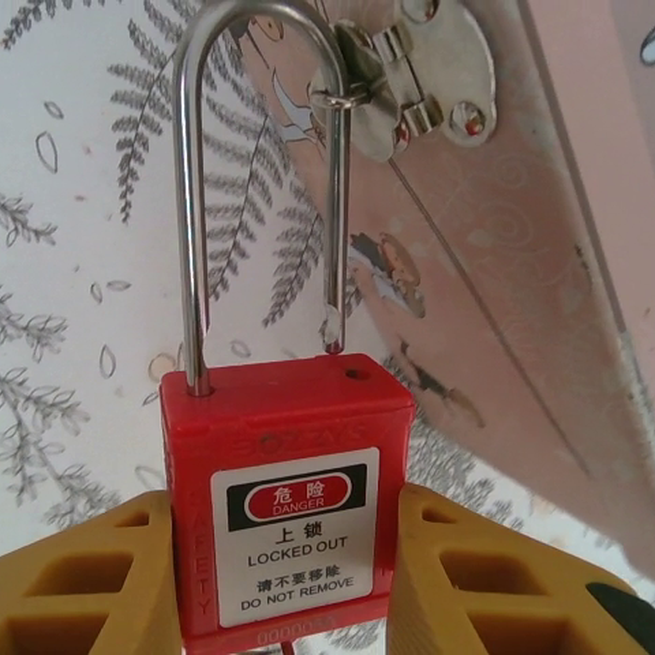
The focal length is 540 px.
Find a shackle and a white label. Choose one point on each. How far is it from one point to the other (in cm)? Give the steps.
Shackle: pixel (190, 176), depth: about 7.1 cm
White label: pixel (294, 521), depth: about 8.1 cm
Difference across the image: about 5.1 cm
Depth difference = 8.1 - 7.1 = 1.0 cm
Straight-line distance = sqrt(difference across the image^2 + depth difference^2) = sqrt(5.1^2 + 1.0^2) = 5.2 cm
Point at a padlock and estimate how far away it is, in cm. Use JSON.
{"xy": [287, 450], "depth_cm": 7.7}
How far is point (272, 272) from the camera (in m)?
0.148
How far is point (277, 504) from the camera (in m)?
0.079
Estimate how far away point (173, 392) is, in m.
0.082
